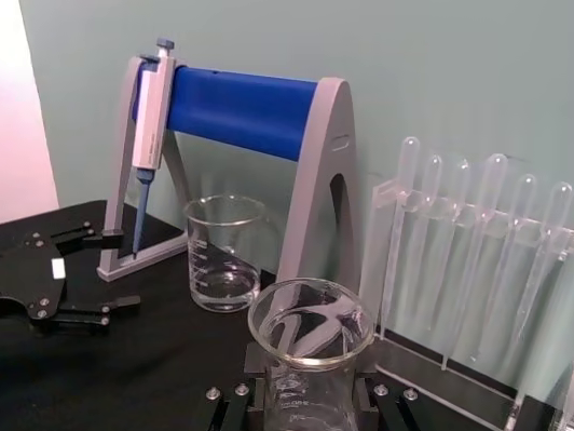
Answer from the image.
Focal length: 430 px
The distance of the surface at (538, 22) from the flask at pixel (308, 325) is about 30 cm.
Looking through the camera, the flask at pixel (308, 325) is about 17 cm away.
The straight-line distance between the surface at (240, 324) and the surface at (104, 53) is 52 cm.
